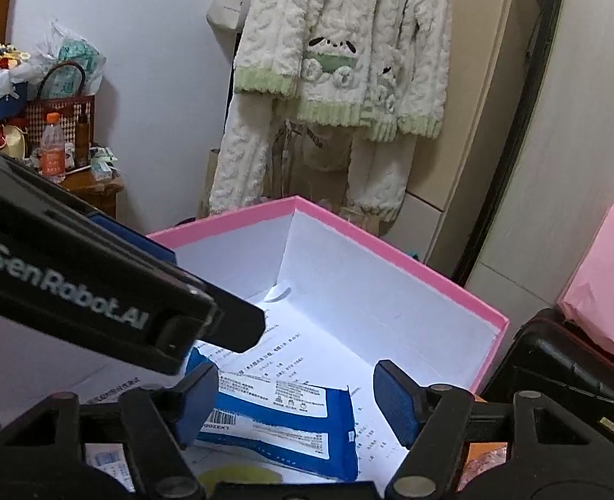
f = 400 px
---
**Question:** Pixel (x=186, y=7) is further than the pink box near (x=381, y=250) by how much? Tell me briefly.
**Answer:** 79.4cm behind.

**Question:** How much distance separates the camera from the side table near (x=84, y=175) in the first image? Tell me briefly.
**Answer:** Close to 88.7cm.

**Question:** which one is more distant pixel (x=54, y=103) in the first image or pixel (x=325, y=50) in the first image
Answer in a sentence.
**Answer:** It would be pixel (x=54, y=103) in the first image.

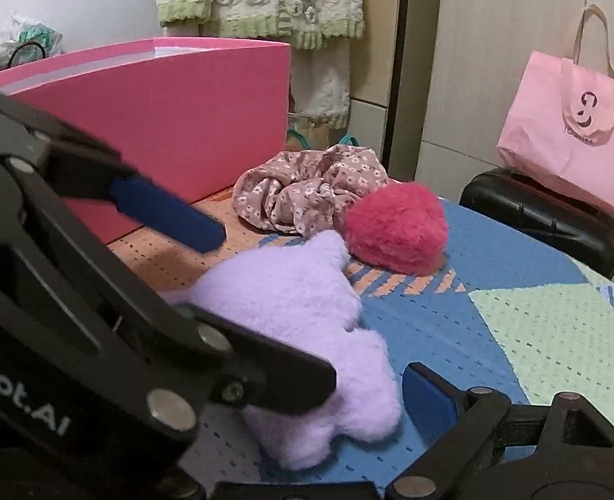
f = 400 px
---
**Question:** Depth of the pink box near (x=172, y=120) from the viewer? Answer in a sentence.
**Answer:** The depth is 23.8cm.

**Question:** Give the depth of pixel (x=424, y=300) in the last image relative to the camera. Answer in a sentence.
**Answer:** It's about 20.8cm away.

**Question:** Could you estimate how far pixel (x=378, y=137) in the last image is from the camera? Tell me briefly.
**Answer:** Roughly 120.9cm from the viewpoint.

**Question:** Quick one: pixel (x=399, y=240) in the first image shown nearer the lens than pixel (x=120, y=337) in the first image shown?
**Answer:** nope

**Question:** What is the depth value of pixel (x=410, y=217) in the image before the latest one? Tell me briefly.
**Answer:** 119.9cm.

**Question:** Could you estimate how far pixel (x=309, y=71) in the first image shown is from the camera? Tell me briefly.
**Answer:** Roughly 77.2cm from the viewpoint.

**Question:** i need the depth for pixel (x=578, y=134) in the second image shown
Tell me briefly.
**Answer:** About 62.3cm.

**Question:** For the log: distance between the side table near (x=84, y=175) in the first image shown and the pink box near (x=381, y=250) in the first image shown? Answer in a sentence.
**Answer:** I'd say 86.4cm.

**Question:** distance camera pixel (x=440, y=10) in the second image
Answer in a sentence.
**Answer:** I'd estimate 80.4cm.

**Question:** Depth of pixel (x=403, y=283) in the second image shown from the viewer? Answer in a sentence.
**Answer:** It's roughly 21.9cm from the lens.

